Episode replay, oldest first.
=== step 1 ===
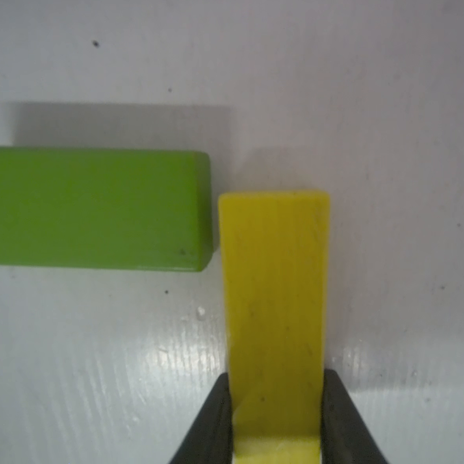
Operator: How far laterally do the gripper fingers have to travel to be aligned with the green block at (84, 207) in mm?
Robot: 48 left
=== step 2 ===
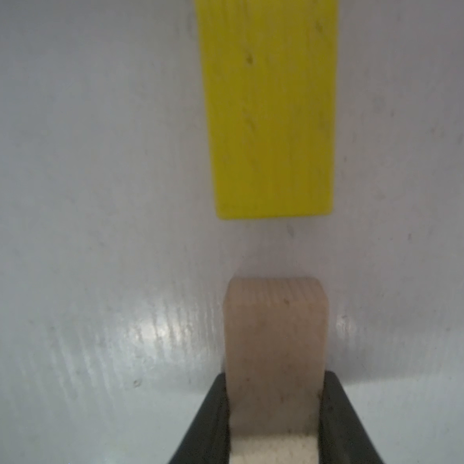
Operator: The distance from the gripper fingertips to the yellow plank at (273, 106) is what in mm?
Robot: 85
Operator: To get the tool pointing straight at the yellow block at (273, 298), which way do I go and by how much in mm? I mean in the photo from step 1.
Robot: 1 right; 39 up
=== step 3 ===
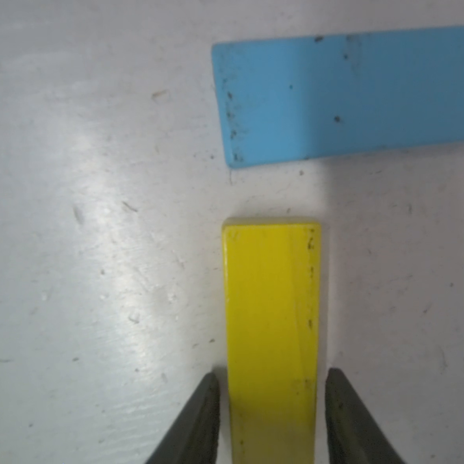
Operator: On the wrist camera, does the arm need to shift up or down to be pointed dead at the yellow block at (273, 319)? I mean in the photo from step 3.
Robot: up
